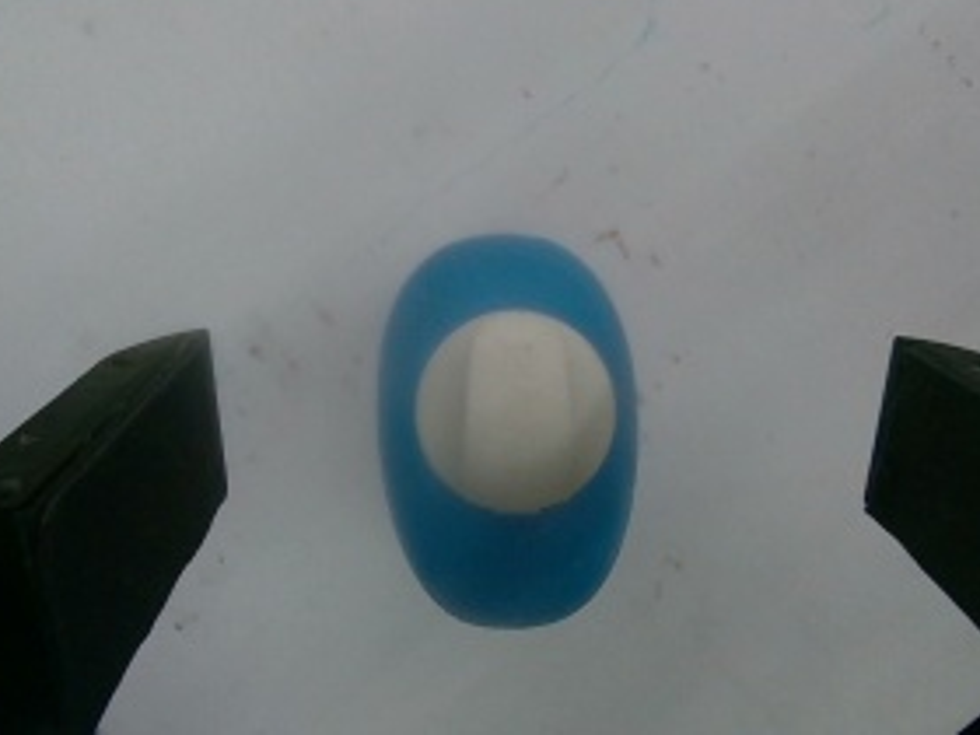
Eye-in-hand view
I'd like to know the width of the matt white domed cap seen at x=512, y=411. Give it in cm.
About 3.1 centimetres.
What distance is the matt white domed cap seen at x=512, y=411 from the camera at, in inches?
Its depth is about 4.6 inches.
